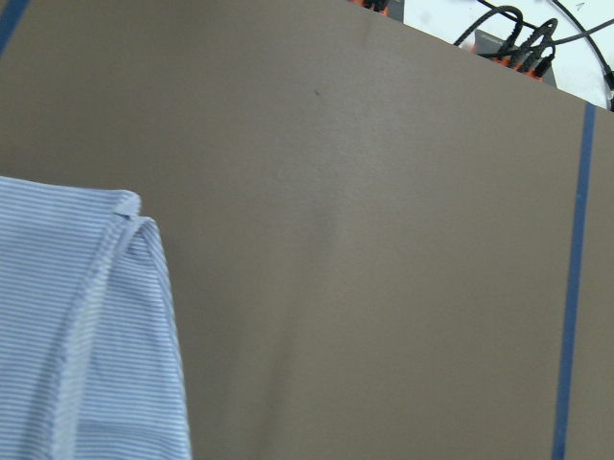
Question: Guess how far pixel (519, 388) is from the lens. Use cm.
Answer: 29 cm

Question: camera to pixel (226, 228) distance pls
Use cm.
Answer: 26 cm

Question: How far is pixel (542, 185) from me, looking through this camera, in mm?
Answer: 330 mm

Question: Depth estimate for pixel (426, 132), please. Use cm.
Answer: 31 cm

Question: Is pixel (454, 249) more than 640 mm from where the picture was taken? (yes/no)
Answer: no

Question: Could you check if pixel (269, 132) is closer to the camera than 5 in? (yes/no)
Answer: no

